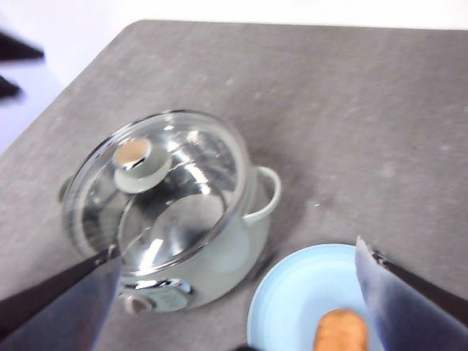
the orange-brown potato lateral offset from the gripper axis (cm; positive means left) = -10
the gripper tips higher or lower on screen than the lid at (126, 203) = lower
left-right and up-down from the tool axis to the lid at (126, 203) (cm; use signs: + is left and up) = 14, -11
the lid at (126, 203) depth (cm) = 44
